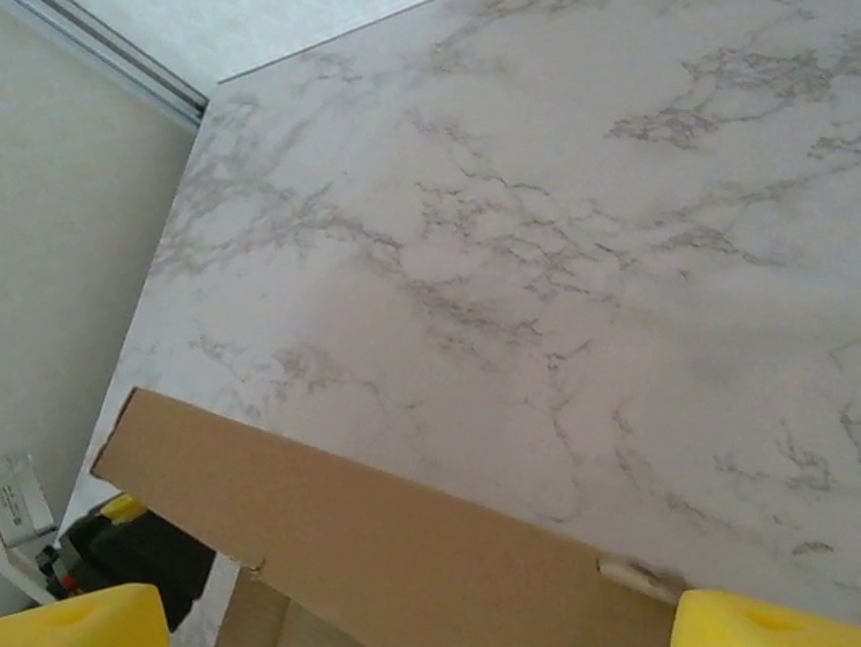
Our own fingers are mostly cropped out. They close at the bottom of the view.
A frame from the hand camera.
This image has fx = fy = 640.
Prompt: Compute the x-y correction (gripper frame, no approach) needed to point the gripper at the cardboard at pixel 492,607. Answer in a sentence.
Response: Move the gripper 19 mm to the right and 53 mm down.

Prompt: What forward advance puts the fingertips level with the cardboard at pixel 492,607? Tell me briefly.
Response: Estimated 56 mm.

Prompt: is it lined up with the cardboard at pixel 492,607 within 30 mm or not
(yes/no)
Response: No

